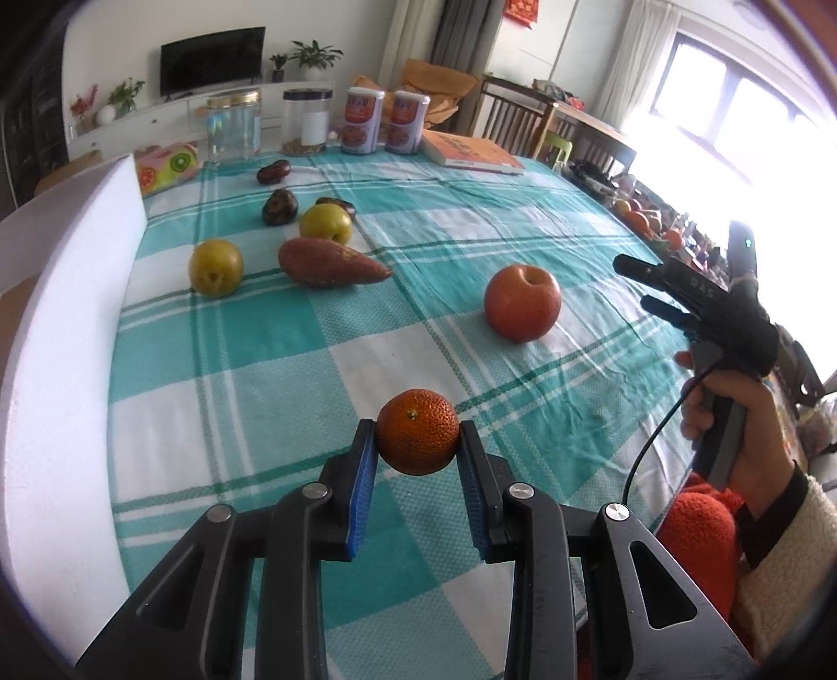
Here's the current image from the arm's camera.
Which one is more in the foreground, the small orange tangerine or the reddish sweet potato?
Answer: The small orange tangerine.
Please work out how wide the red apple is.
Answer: 6.4 cm.
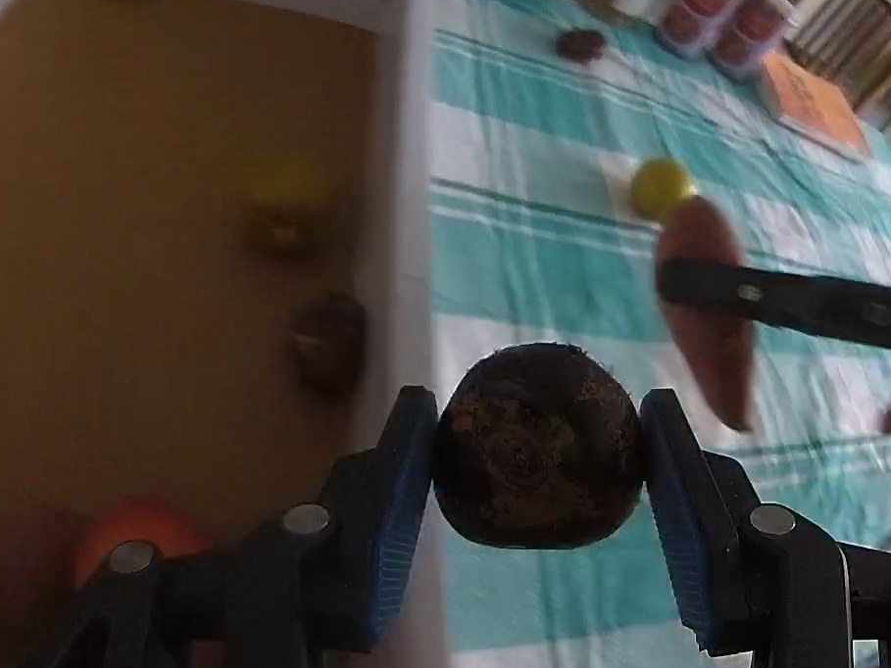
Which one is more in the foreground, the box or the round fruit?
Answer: The round fruit.
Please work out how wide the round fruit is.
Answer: 3.8 cm.
